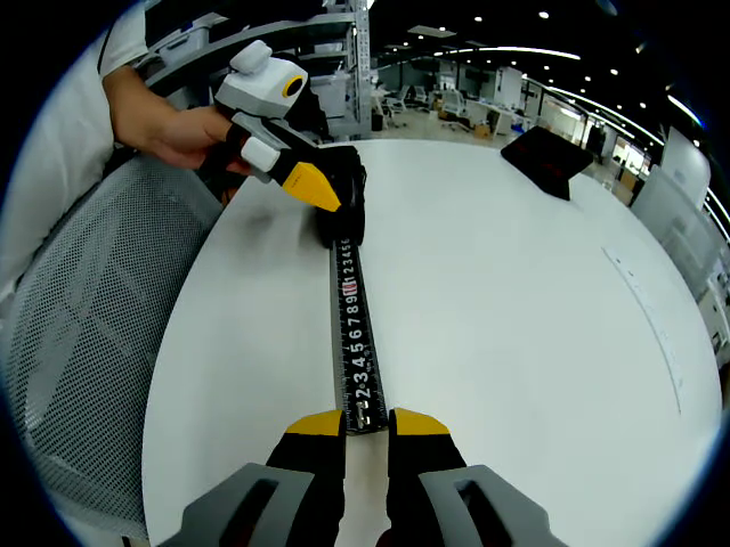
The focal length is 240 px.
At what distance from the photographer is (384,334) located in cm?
16.7

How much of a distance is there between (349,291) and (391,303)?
0.034m

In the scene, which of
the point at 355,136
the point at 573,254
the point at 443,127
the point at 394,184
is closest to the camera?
the point at 573,254

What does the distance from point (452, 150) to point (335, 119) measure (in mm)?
860

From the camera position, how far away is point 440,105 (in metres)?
3.629

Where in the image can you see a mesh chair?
(80,377)

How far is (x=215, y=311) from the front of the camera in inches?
7.11

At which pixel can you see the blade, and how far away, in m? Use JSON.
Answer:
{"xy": [356, 343], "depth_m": 0.145}

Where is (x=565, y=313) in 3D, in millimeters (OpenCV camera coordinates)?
(184, 24, 171)

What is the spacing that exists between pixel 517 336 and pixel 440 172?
0.972 ft

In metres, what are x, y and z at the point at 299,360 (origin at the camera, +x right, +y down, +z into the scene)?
(-0.047, 0.049, 0.154)

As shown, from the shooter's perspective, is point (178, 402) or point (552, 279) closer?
point (178, 402)

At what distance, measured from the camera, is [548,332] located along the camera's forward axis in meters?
0.160

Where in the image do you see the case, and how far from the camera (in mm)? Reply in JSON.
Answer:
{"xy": [343, 194], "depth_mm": 200}

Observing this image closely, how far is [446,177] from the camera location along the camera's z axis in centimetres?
33.9

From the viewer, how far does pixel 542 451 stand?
0.332ft

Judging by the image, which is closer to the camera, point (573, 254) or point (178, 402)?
point (178, 402)

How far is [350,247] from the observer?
8.13 inches

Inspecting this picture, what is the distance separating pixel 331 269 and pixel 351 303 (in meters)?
0.050

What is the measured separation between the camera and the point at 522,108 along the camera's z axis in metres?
3.220
